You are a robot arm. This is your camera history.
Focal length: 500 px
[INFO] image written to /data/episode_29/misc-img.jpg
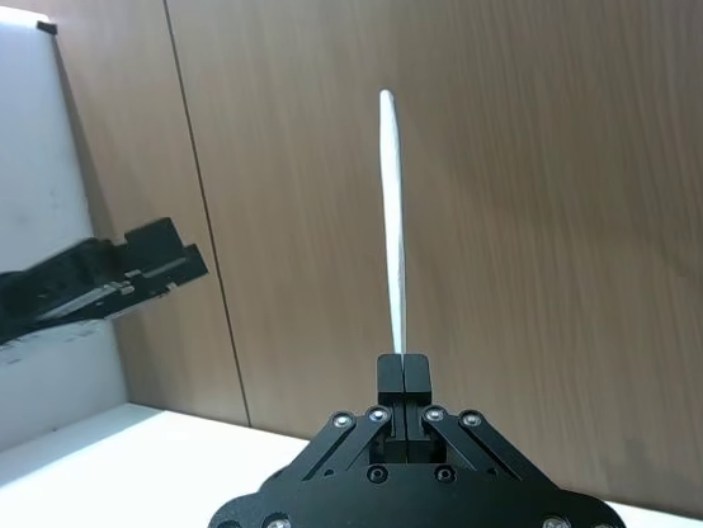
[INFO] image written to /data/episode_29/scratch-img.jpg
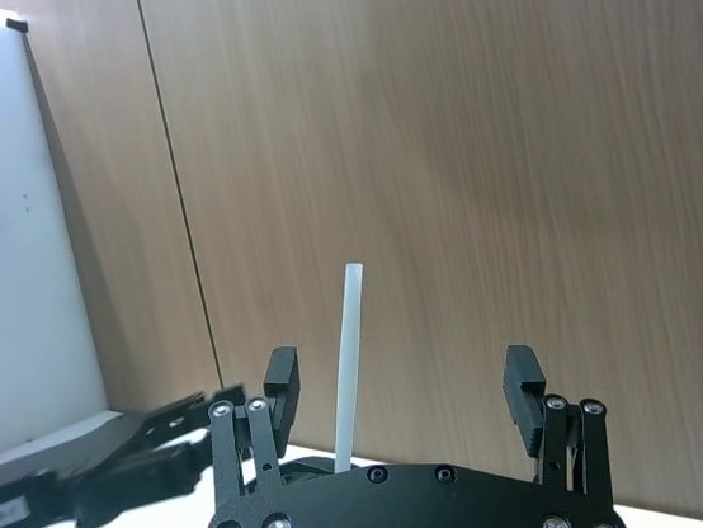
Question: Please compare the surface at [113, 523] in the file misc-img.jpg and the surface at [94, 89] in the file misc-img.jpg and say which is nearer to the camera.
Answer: the surface at [113, 523] in the file misc-img.jpg

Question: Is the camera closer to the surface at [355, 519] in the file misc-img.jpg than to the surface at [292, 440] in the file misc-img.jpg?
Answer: yep

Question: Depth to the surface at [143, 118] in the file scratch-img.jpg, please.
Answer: ~576 millimetres

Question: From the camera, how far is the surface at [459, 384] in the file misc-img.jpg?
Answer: ~399 millimetres

